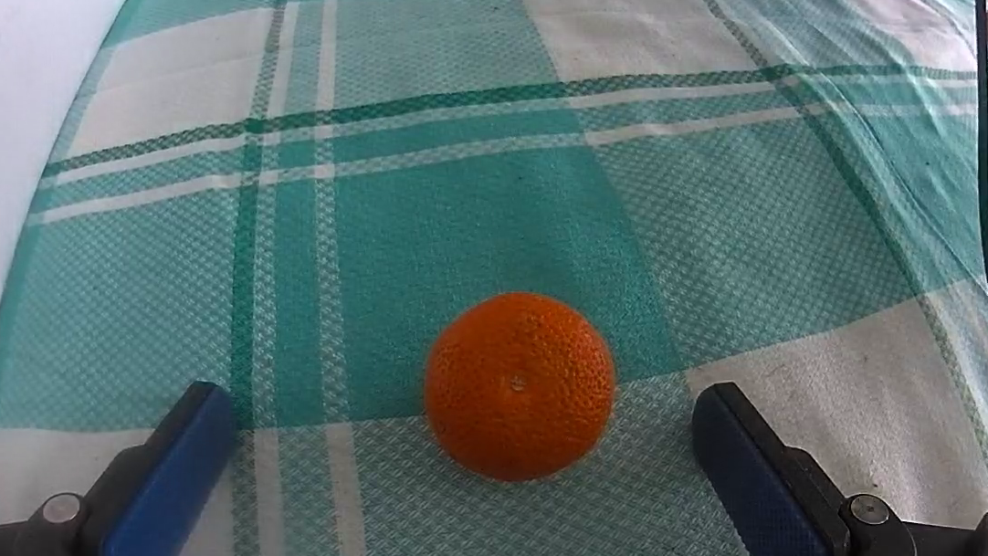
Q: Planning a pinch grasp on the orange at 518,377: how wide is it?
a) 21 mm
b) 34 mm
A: b) 34 mm
